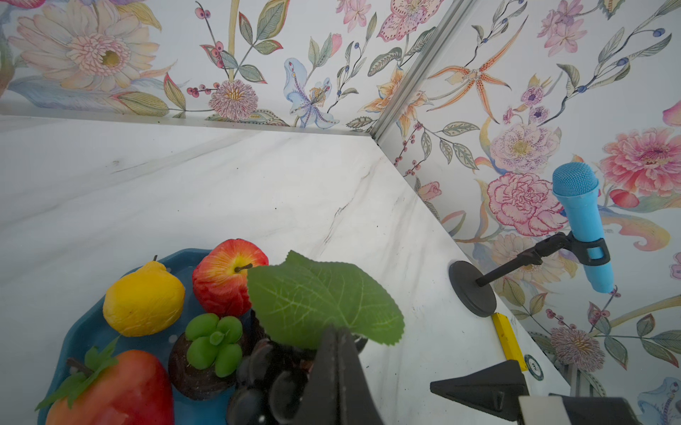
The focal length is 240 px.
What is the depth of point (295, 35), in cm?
43.3
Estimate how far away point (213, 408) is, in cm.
21.0
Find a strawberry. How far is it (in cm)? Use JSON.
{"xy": [114, 390], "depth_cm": 15.5}
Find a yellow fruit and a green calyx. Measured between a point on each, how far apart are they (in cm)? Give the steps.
Yellow fruit: at (143, 301), depth ~ 18.7 cm
Green calyx: at (203, 364), depth ~ 17.8 cm
Difference in the image plane ~ 6.6 cm
Depth difference = 18.7 - 17.8 = 0.9 cm
Total distance = sqrt(difference in the image plane**2 + depth difference**2) = sqrt(6.6**2 + 0.9**2) = 6.7 cm
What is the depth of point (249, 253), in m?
0.236
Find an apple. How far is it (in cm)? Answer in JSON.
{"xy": [228, 279], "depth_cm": 21.5}
